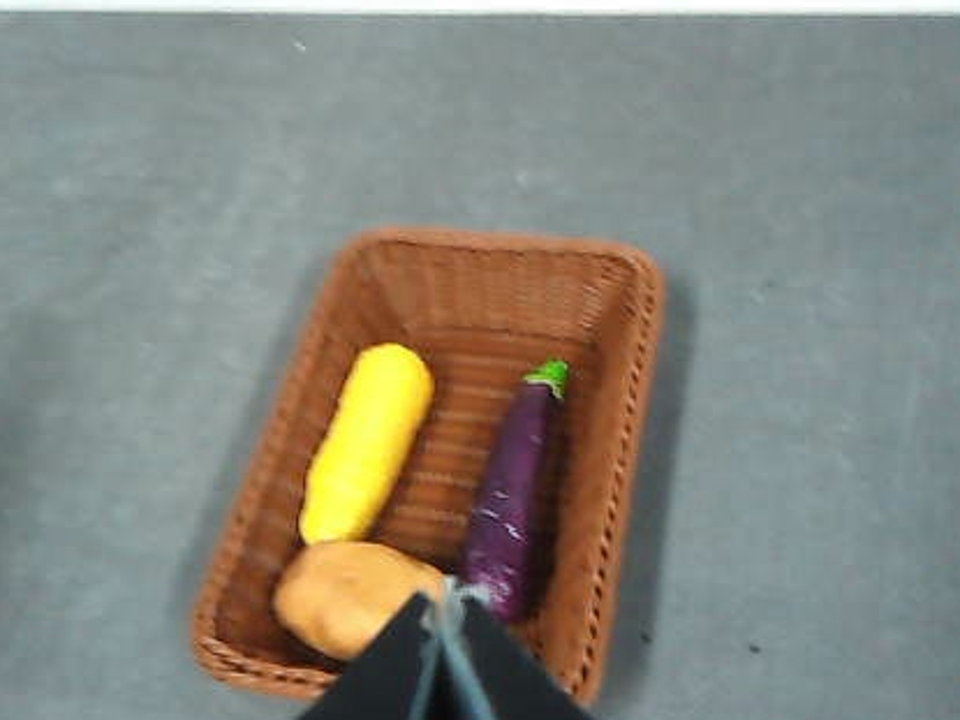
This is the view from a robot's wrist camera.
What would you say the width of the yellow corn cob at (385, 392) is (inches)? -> Something like 1.7 in.
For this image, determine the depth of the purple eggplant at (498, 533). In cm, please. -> Its depth is about 51.2 cm.
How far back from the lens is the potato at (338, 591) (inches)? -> 18.9 in, roughly.
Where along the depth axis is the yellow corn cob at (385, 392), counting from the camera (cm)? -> That's 56.2 cm.
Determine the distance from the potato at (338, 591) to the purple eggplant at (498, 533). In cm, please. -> Straight line: 8.4 cm.
